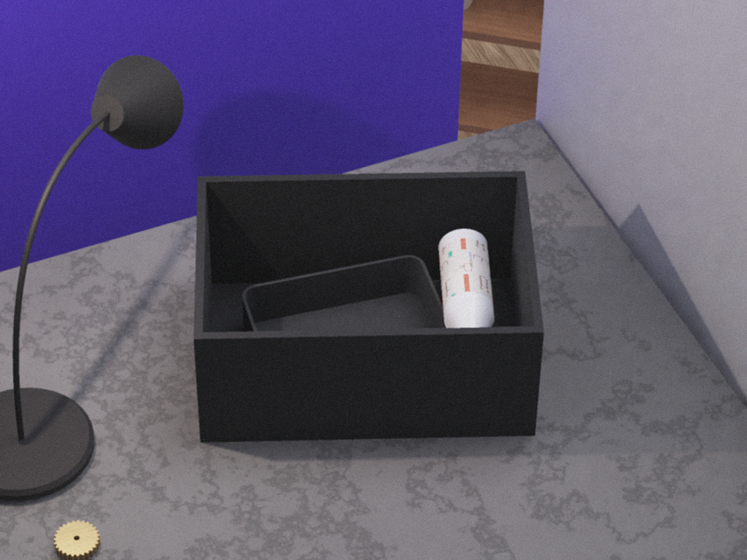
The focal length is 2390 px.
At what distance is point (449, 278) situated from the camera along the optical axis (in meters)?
2.75

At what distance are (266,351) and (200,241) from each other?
0.555 ft

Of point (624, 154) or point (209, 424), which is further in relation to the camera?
point (624, 154)

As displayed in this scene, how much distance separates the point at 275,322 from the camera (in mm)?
2831

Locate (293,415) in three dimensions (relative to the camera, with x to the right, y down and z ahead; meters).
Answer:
(-0.089, 0.152, 2.677)

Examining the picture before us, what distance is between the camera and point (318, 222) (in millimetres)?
2814

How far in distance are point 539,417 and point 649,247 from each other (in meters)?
0.29

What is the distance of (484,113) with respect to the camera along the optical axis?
390.4cm

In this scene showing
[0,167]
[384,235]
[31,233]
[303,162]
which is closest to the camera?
[31,233]

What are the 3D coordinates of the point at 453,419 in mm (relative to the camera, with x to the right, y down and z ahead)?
(90, 157, 2692)

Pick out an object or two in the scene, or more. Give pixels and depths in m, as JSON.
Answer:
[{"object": "gear", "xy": [76, 541], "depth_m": 2.588}]

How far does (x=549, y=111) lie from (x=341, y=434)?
0.60 metres

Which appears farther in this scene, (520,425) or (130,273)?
(130,273)

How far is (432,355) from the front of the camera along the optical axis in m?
2.62

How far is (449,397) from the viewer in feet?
8.74

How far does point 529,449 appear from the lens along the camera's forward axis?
8.863 feet

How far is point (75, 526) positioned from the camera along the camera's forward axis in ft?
8.54

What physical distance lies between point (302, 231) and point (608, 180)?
40.3 centimetres
